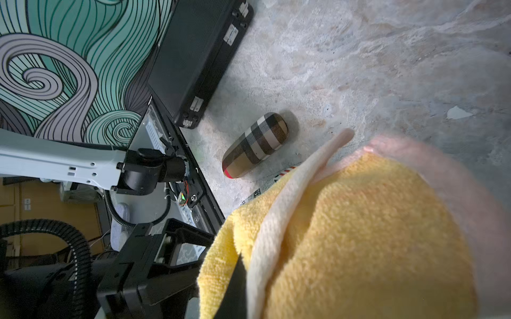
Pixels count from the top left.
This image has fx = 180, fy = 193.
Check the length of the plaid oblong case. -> About 15.6 cm, I think.
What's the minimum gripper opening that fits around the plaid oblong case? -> 6.2 cm
